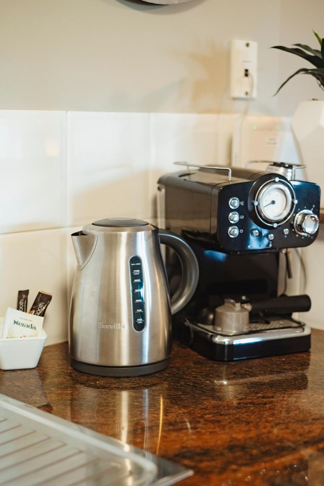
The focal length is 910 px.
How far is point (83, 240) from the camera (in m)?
1.40
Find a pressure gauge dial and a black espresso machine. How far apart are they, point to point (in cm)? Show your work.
Pressure gauge dial: pixel (275, 202), depth ≈ 144.3 cm
Black espresso machine: pixel (240, 257), depth ≈ 157.9 cm
Offset across the image ≈ 9.9 cm
Depth offset = 157.9 - 144.3 = 13.6 cm
Distance = sqrt(offset across the image^2 + depth offset^2) = sqrt(9.9^2 + 13.6^2) = 16.8 cm
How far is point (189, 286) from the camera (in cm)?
147.8
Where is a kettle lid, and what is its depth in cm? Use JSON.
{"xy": [120, 222], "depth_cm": 142.1}
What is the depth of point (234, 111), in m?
1.77
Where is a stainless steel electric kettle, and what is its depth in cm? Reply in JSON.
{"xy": [124, 298], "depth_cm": 138.4}
